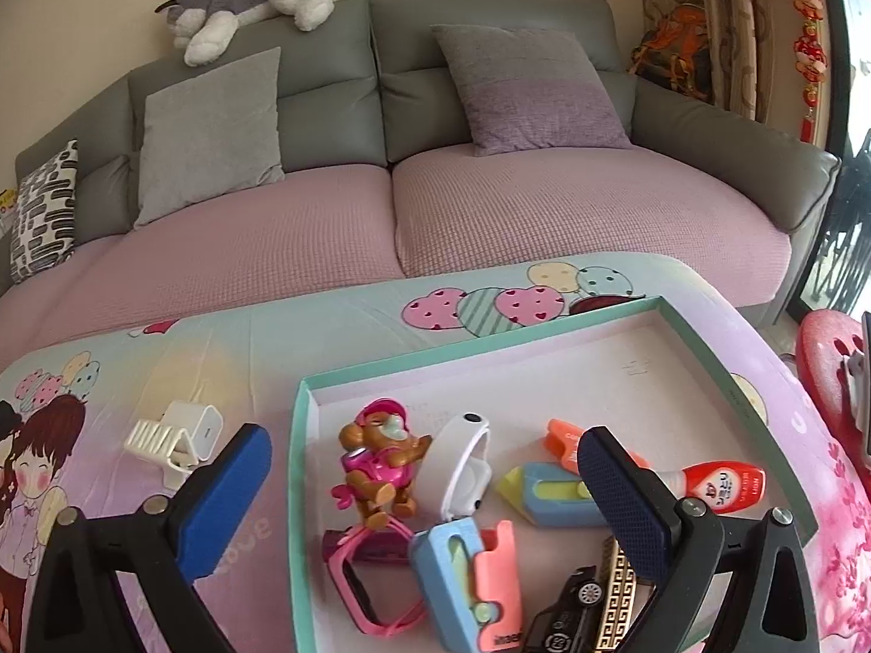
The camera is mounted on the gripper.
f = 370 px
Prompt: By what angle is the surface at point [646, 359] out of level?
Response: 1 degree

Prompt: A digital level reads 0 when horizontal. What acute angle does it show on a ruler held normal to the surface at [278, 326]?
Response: 90 degrees

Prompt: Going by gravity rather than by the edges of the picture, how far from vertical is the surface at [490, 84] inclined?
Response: 40 degrees

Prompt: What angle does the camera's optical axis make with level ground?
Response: 42 degrees

